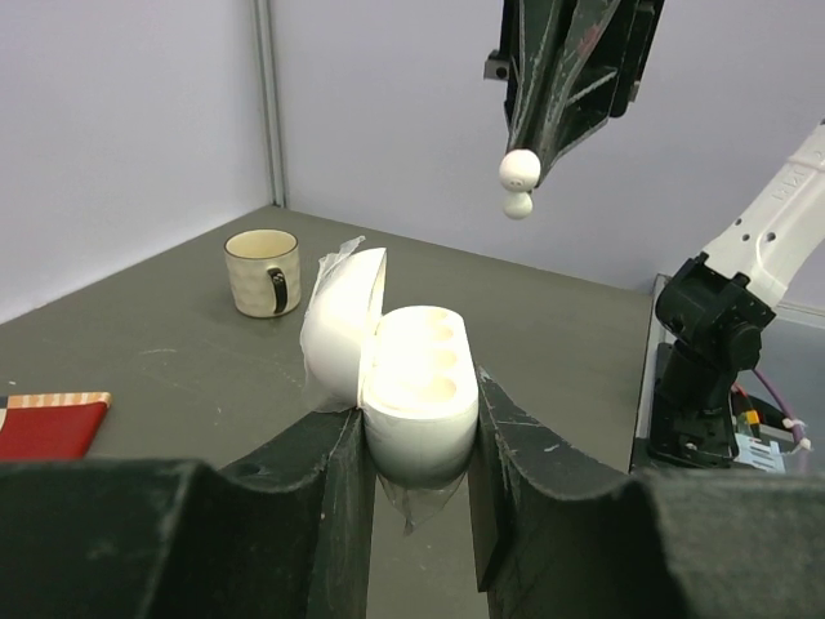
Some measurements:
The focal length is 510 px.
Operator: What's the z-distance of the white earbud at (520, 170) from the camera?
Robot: around 191 mm
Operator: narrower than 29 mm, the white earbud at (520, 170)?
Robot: yes
